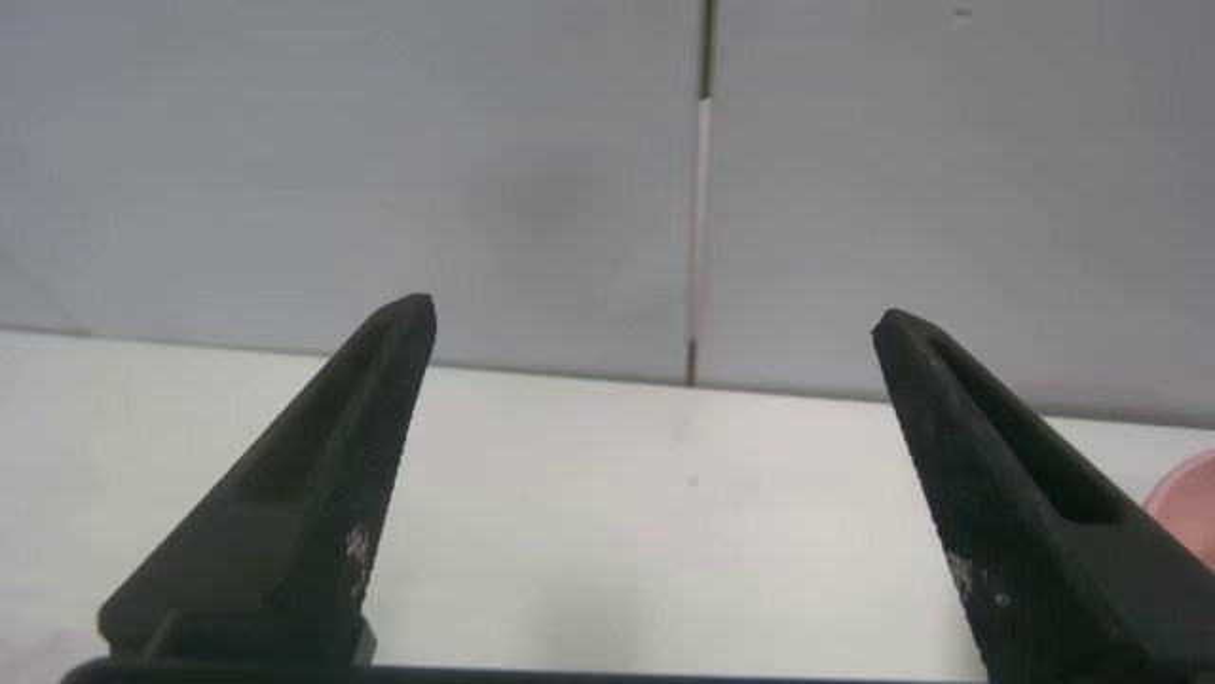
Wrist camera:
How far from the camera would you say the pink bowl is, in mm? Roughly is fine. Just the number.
225
